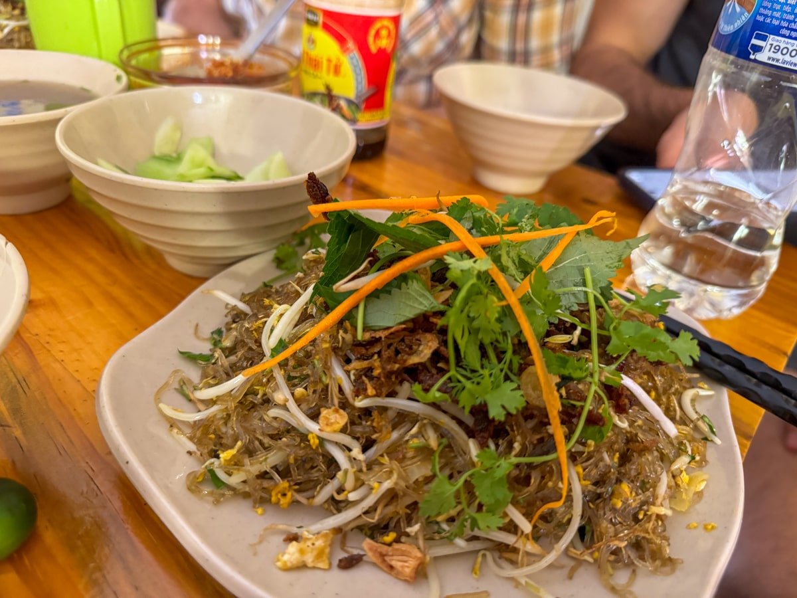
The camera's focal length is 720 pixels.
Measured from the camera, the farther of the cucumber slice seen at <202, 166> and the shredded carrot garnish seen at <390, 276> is the cucumber slice.
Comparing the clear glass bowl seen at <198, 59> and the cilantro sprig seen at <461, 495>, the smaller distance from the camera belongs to the cilantro sprig.
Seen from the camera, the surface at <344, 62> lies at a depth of 42.3 cm.
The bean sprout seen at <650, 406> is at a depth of 26.3 cm.
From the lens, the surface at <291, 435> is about 24.9 cm away.
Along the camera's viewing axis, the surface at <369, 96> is 43.6 cm out.
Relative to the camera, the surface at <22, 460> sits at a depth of 24.8 cm.
